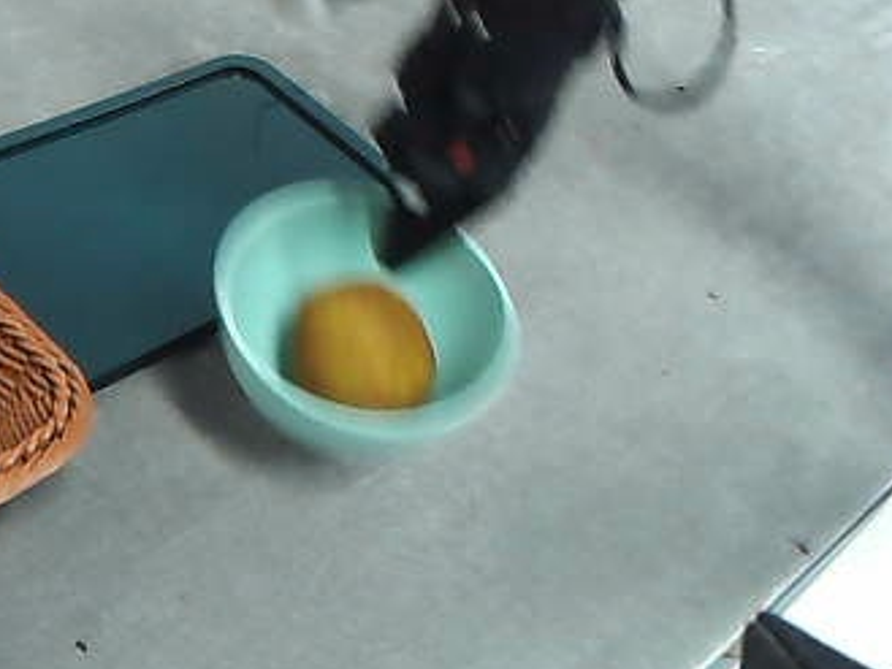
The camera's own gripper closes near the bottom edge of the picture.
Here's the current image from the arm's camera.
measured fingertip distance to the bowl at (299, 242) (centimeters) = 41.9
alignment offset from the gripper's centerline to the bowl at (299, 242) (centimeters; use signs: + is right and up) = 0.2, -6.9
